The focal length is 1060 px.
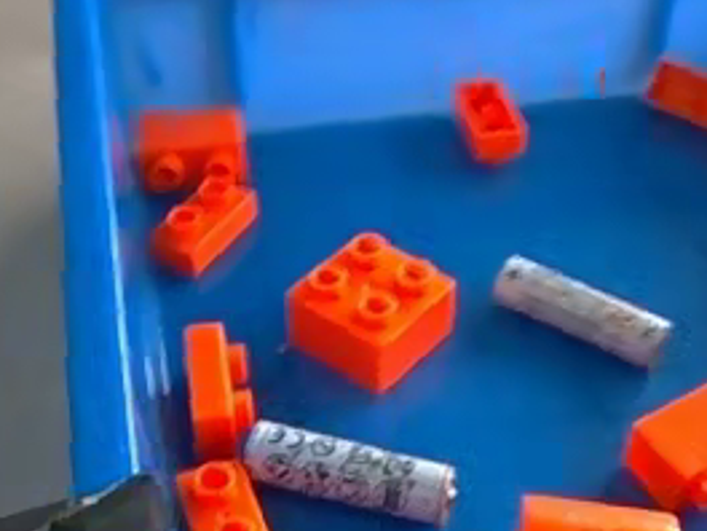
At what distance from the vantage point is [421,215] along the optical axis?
12.18 inches

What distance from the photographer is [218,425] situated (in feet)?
0.778

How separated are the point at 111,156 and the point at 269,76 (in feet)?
0.289

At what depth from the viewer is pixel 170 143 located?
312 millimetres

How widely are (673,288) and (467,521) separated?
0.100m

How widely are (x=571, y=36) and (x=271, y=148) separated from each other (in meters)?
0.103

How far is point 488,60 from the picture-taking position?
1.120 feet

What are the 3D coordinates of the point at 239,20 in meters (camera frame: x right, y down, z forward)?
(-0.032, -0.070, 0.318)

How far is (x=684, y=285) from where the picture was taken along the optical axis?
0.285 meters

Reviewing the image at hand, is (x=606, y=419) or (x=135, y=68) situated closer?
(x=606, y=419)

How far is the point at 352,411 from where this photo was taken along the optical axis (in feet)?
0.828

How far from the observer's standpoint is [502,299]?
276 millimetres

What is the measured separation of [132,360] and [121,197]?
6.5cm

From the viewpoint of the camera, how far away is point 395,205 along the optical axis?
1.025ft

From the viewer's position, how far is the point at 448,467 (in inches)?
8.89

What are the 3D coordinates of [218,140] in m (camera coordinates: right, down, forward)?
(-0.038, -0.035, 0.314)

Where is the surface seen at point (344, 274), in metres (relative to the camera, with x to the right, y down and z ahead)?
(-0.002, 0.003, 0.261)

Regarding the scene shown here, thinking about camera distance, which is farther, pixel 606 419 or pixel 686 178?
pixel 686 178

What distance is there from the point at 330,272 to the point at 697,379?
0.096 metres
